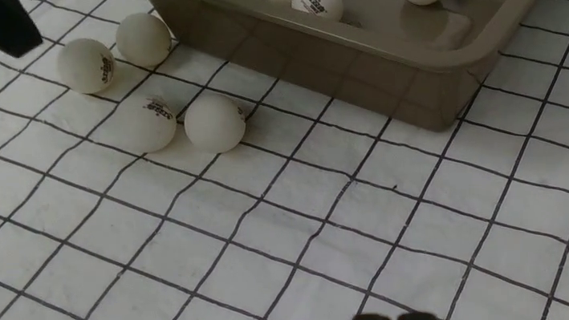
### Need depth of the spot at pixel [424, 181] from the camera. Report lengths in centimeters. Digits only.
48.0

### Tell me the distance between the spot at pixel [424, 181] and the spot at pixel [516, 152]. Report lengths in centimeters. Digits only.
6.8

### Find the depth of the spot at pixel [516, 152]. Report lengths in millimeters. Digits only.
485

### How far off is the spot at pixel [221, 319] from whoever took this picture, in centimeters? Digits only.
42.9

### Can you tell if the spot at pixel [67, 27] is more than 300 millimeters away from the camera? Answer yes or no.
yes

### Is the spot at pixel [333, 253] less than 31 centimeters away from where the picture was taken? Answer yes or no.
no

